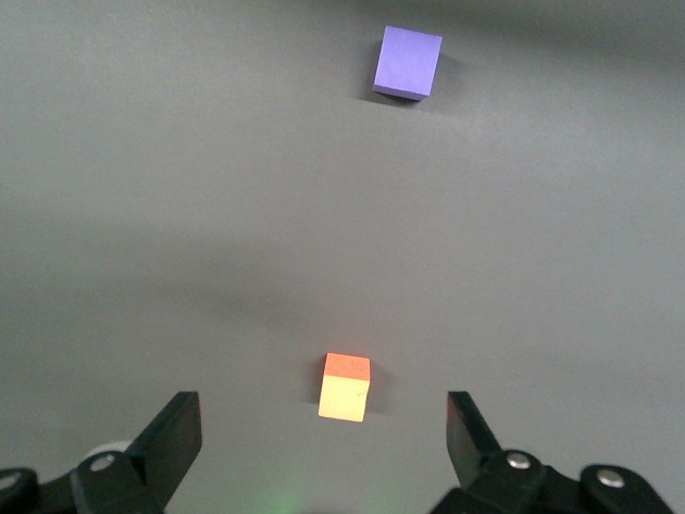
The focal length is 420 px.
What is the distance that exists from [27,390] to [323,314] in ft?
1.54

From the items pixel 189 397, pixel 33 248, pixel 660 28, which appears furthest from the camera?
pixel 33 248

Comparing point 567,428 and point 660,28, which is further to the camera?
point 567,428

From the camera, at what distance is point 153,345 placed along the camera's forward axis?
60.4 centimetres

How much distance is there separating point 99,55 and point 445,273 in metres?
0.51

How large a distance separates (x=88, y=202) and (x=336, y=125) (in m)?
0.34

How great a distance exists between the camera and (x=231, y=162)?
53.6cm

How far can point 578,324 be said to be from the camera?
569mm

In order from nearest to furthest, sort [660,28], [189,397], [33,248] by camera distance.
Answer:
1. [189,397]
2. [660,28]
3. [33,248]

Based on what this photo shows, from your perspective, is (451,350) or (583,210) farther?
(451,350)

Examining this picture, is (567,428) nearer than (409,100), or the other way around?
(409,100)

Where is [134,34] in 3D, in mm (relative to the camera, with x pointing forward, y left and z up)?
(502, 251, 268)

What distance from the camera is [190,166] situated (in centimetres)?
53.9

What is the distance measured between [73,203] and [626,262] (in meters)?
0.74

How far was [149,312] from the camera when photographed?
0.59 meters

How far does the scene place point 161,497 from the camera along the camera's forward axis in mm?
122

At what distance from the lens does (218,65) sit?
1.664ft

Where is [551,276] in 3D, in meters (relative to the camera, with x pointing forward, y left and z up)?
(0.554, -0.277, -0.026)

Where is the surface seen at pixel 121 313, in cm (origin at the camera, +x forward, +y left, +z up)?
(59.4, 31.4, -8.0)

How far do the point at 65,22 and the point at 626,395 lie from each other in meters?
0.88

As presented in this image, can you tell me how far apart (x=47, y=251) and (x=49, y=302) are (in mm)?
76

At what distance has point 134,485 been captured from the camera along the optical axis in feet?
0.33

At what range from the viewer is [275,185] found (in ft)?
1.77
